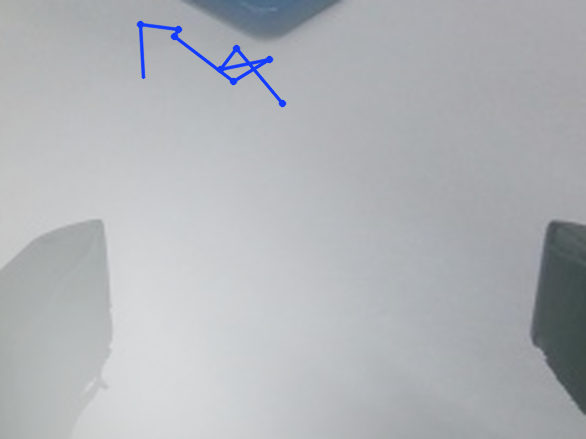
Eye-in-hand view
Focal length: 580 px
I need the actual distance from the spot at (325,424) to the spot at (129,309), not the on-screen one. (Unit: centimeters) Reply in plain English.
They're about 5.8 centimeters apart.
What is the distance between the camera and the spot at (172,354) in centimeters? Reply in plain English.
About 14.2 centimeters from the camera.
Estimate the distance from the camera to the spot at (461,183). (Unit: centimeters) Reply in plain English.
Estimated at 17.4 centimeters.
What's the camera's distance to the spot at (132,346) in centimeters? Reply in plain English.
Close to 14.4 centimeters.
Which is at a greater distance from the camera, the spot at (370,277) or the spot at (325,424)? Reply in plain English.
Farther: the spot at (370,277)
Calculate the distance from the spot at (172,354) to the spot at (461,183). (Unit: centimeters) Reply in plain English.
I'd say 9.6 centimeters.
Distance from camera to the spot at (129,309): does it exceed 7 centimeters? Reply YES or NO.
YES
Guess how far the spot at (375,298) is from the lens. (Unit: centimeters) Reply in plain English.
15.1 centimeters or so.
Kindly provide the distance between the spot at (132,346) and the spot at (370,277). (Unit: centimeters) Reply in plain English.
Roughly 6.4 centimeters in a straight line.
